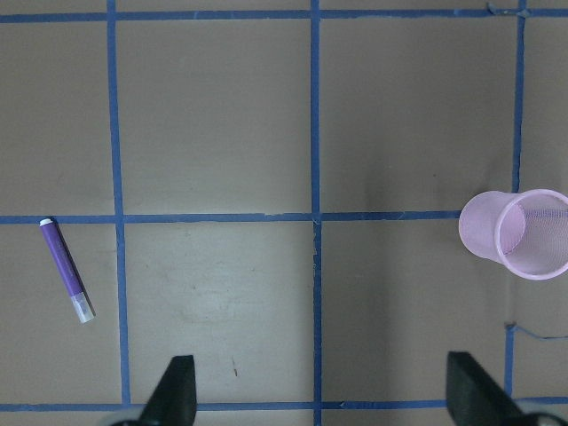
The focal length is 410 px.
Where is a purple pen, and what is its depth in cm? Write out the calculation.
Pixel: (67, 281)
Edges: (45, 218), (88, 320)
Apparent size = √((88 - 45)² + (320 - 218)²) = 111 px
Real size ≈ 13.6 cm
Depth = focal length × real size / apparent size = 410 × 13.6 / 111 = 50.2 cm
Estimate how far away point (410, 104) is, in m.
0.495
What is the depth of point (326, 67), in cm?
49.1
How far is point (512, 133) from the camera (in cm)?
49.8
